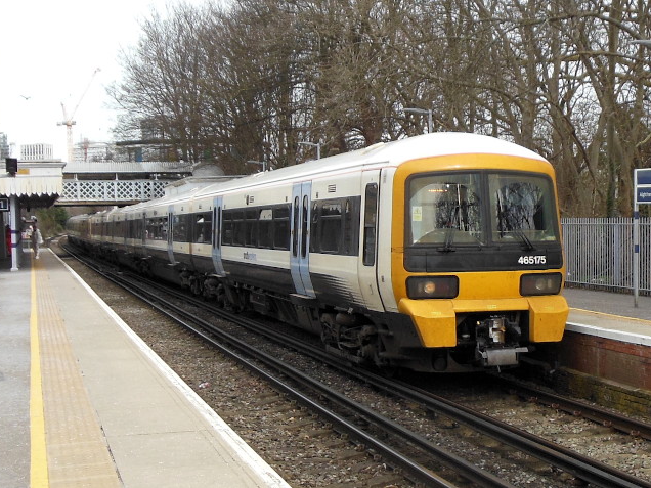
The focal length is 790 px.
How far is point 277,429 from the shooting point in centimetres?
806

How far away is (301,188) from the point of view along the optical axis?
11543 millimetres

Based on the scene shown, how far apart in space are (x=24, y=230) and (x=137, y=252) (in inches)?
1434

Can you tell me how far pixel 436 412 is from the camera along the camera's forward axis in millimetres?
8232

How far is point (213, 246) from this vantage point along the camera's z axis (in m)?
16.6

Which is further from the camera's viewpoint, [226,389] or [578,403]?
[226,389]

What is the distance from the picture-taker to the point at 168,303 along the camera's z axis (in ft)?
63.1

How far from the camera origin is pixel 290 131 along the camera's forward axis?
36540mm

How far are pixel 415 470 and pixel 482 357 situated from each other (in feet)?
8.03

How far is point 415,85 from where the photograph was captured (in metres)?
23.8

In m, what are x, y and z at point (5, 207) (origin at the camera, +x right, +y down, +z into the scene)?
(-13.00, -1.50, 31.77)

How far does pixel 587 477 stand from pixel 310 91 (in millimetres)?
27796

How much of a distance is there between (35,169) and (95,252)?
48.0 feet

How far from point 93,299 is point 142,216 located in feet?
26.2

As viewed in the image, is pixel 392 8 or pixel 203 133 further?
pixel 203 133

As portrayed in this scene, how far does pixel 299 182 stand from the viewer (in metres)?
11.7

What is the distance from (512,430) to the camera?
7.35 meters

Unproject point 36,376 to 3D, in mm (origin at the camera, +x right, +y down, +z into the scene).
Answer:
(-3385, 1558, 9155)

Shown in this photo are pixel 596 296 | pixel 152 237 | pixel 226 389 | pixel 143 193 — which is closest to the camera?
pixel 226 389

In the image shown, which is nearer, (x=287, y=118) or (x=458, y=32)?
(x=458, y=32)

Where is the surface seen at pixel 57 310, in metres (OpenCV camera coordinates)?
(-5.62, 1.40, 16.44)

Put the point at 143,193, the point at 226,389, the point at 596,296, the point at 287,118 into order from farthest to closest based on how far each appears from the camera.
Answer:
the point at 143,193 → the point at 287,118 → the point at 596,296 → the point at 226,389

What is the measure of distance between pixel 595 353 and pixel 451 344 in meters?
1.96
